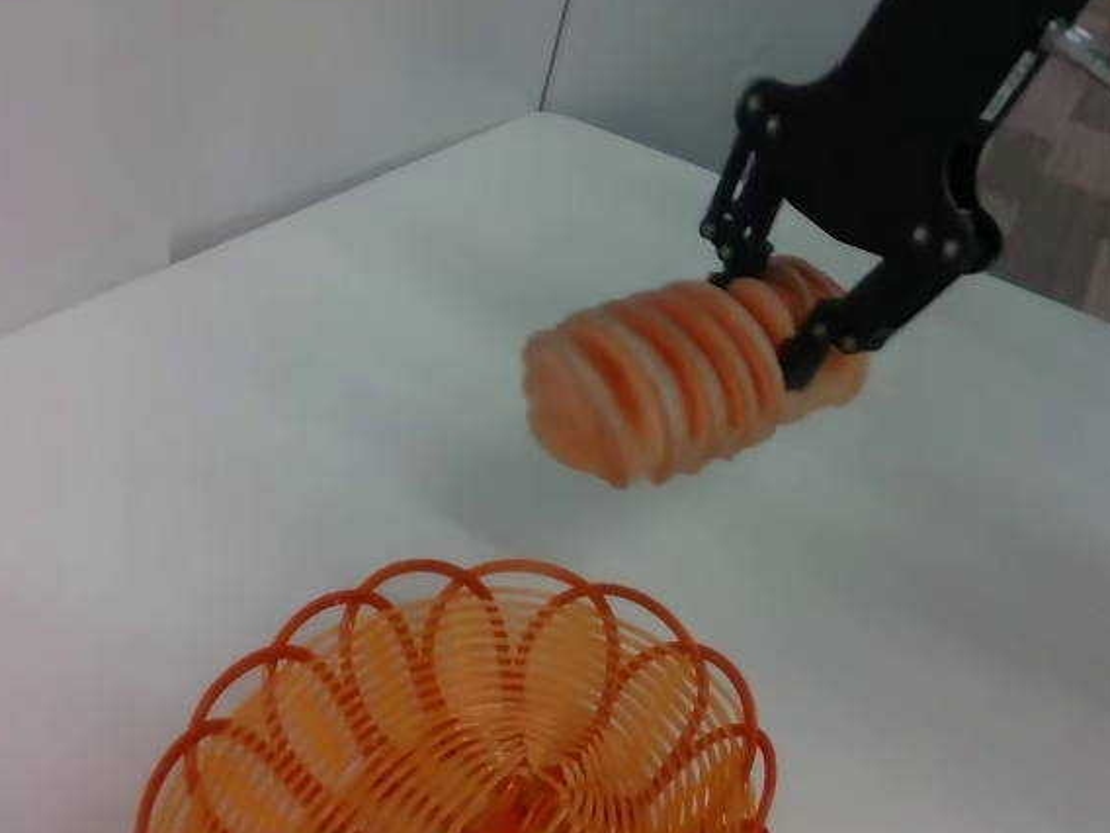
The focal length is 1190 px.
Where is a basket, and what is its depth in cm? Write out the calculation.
Position in the image: (507, 728)
Opposite edges: (186, 730), (761, 730)
Span in pixels = 761 − 186 = 575 px
True span ≈ 14.3 cm
Distance from the camera = focal length × true span ÷ span in pixels = 1190 × 14.3 ÷ 575 = 29.6 cm
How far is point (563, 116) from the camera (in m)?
0.82
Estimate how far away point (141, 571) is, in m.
0.37
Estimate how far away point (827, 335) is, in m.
0.36
